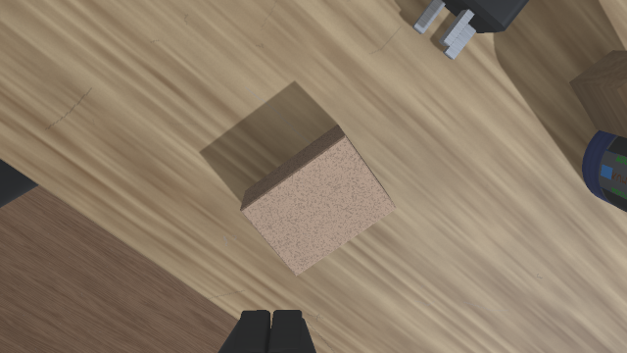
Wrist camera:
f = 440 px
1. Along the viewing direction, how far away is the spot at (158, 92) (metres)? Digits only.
0.238
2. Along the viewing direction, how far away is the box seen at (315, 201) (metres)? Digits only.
0.227
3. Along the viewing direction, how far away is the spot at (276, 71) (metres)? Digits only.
0.238
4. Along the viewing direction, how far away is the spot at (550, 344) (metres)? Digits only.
0.304
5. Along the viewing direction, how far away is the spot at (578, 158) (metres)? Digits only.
0.264
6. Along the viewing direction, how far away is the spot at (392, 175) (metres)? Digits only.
0.260
